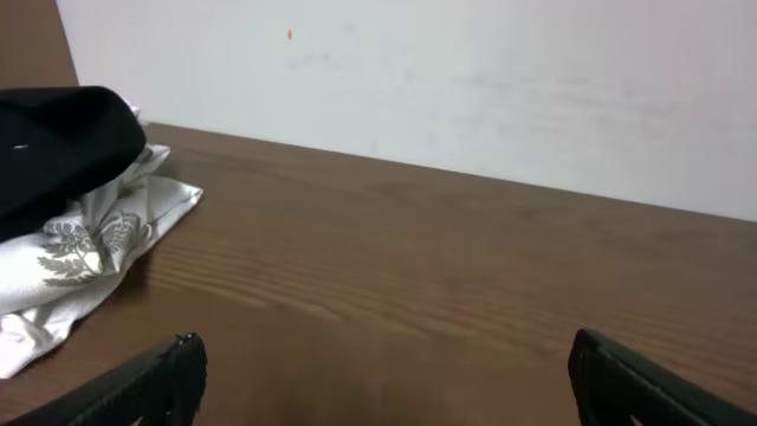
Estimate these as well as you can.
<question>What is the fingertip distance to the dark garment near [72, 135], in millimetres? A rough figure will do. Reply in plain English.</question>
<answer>Estimated at 310 millimetres.</answer>
